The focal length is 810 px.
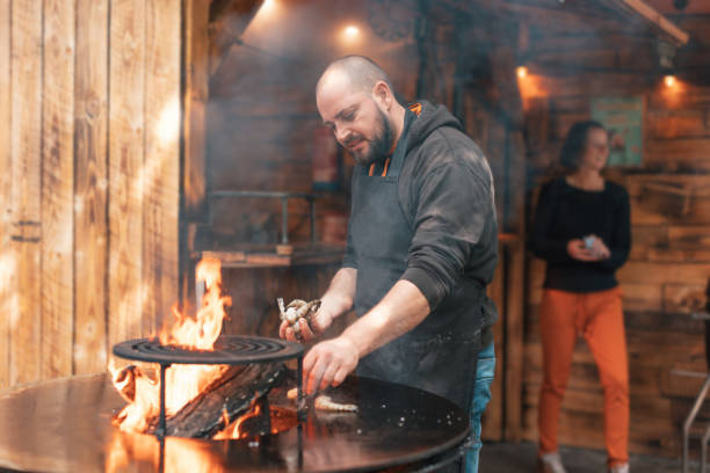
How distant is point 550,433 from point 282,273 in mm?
2013

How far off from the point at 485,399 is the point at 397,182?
80 centimetres

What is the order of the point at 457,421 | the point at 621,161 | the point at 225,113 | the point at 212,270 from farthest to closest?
the point at 225,113
the point at 621,161
the point at 212,270
the point at 457,421

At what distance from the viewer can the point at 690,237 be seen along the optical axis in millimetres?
5520

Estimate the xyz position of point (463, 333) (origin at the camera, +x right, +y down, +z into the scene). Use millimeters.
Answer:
(350, 312, 2611)

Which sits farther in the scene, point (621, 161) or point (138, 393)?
point (621, 161)

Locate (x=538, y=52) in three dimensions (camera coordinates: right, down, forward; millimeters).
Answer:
(1317, -1317, 5801)

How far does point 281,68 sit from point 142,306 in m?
3.58

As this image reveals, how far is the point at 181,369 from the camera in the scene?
7.52 feet

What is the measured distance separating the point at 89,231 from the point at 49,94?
66 cm

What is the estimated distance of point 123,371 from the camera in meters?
2.22

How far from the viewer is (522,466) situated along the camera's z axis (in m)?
5.39

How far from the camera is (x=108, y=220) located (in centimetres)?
360

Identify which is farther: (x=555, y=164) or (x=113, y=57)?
(x=555, y=164)

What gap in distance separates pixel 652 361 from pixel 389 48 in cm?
303

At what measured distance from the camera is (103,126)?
11.8ft

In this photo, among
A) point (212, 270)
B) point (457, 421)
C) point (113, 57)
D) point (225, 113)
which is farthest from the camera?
point (225, 113)

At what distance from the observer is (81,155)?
365 centimetres

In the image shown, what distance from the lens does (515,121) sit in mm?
5602

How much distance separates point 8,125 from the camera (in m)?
3.80

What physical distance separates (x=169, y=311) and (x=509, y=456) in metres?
3.07

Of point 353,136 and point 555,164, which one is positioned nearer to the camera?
point 353,136

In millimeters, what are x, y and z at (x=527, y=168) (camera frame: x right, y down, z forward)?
(1244, -490, 5848)
